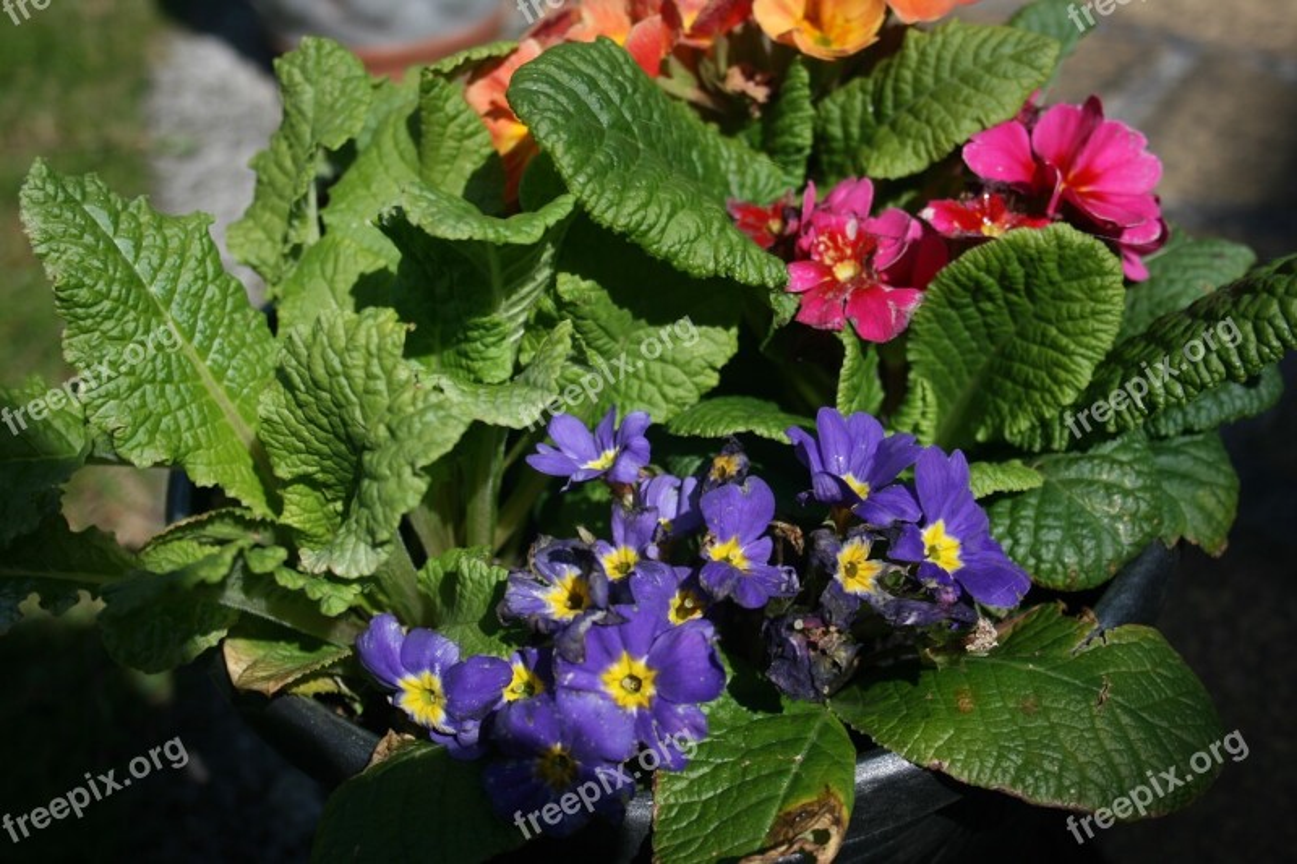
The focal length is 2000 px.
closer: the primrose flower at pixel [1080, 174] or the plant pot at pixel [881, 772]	the plant pot
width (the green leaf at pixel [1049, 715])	6.6 cm
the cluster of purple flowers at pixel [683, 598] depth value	59.3 cm
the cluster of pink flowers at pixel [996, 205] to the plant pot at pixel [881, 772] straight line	20.2 cm
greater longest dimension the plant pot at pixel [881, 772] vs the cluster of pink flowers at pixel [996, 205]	the plant pot
